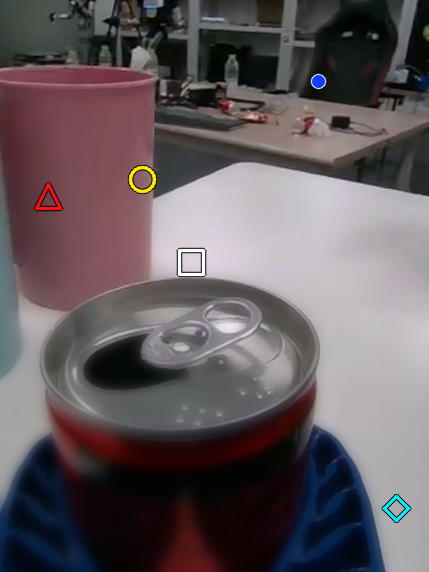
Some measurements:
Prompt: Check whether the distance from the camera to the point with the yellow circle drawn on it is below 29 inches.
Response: yes

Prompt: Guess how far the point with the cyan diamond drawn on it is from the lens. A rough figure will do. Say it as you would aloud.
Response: thirteen inches

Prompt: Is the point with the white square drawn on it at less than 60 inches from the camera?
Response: yes

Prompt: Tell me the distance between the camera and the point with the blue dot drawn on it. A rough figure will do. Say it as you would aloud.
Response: one hundred twenty-two inches

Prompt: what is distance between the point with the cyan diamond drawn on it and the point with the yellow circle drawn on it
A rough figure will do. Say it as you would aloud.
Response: fourteen inches

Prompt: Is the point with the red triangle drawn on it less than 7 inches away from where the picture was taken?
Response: no

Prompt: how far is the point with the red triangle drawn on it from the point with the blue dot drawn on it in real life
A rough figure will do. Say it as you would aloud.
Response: one hundred nineteen inches

